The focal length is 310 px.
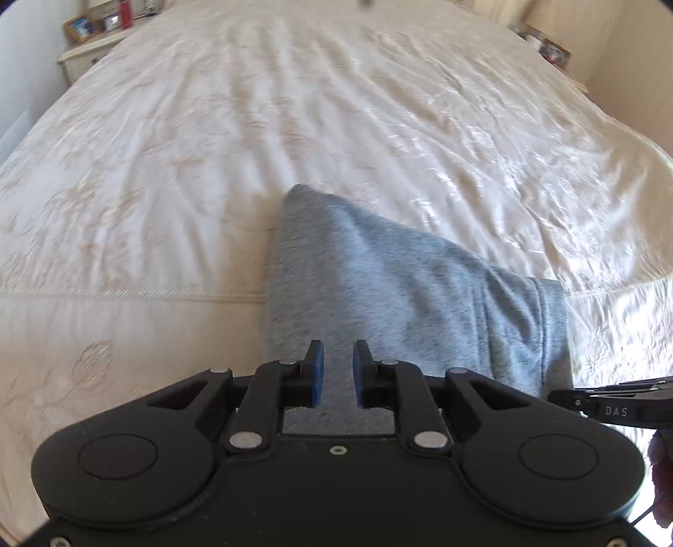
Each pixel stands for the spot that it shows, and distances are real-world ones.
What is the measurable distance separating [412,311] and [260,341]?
129mm

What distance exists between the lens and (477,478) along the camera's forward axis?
0.148 ft

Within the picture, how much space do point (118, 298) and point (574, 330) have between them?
51.3 cm

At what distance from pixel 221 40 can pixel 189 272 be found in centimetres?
57.8

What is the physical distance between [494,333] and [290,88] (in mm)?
447

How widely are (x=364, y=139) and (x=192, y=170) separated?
23.0 centimetres

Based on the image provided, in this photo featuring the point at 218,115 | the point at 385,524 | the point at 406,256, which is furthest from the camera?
the point at 218,115

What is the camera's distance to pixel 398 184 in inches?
14.43

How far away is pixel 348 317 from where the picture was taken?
239 millimetres

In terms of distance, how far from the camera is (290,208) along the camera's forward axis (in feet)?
0.943

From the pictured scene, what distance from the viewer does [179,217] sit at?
0.296m

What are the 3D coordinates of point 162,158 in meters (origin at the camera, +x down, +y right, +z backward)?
(-0.149, -0.225, -0.336)

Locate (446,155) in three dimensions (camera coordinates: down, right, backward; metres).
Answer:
(-0.172, 0.158, -0.412)

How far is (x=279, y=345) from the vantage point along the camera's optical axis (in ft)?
0.742

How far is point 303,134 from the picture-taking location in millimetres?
385

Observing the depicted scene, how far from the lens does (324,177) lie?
1.161 feet

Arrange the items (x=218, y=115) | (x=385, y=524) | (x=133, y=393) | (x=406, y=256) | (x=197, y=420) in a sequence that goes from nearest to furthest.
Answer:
(x=385, y=524) → (x=197, y=420) → (x=133, y=393) → (x=406, y=256) → (x=218, y=115)

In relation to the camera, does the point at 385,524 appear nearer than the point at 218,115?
Yes

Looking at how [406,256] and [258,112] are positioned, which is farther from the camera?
[258,112]

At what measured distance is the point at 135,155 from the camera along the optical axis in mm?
333

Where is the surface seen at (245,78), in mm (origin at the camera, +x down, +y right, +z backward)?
(-327, -155, -430)

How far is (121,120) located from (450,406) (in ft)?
1.791

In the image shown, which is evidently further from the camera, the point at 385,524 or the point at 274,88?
the point at 274,88
